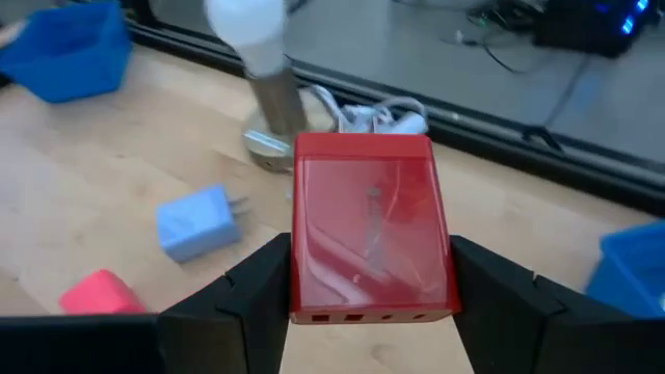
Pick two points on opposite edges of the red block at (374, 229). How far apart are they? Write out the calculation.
True size ≈ 4.2 cm
Endpoints: (292, 229), (447, 229)
Size in the image = 447 - 292 = 155 px
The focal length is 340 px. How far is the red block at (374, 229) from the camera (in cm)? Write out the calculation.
Depth = focal length * true size / size in the image = 340 * 4.2 / 155 = 9.2 cm
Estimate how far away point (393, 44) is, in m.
1.78
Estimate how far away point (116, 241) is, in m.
0.28
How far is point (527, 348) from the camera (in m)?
0.06
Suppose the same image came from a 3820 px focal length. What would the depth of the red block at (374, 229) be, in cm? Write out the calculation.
Depth = focal length * true size / size in the image = 3820 * 4.2 / 155 = 103.5 cm
